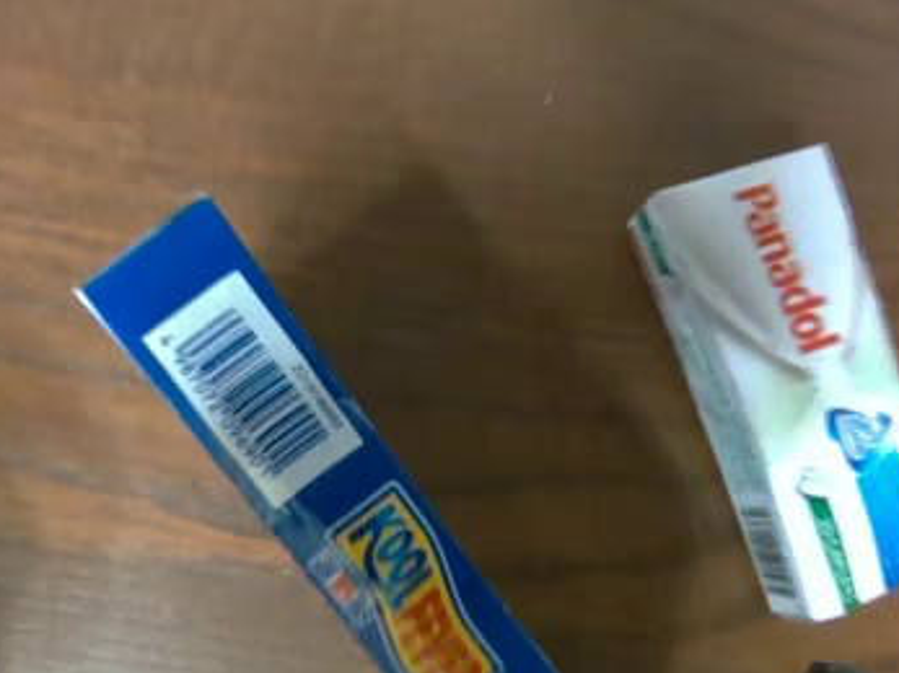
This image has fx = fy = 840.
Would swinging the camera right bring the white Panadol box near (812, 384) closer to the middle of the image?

yes

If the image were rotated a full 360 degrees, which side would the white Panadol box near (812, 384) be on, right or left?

right

